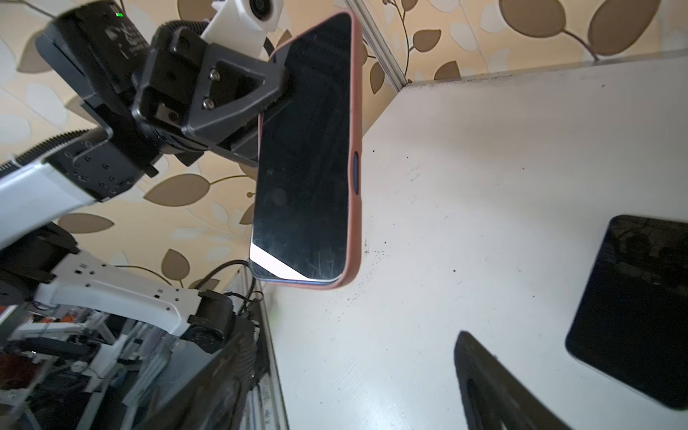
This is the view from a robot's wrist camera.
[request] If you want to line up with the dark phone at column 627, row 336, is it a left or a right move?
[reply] Right
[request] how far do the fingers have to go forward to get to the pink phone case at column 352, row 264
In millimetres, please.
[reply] Approx. 27 mm
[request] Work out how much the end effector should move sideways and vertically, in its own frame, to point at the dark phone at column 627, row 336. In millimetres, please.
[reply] 233 mm right, 93 mm down
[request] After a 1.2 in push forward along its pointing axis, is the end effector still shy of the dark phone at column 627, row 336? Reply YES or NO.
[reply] YES
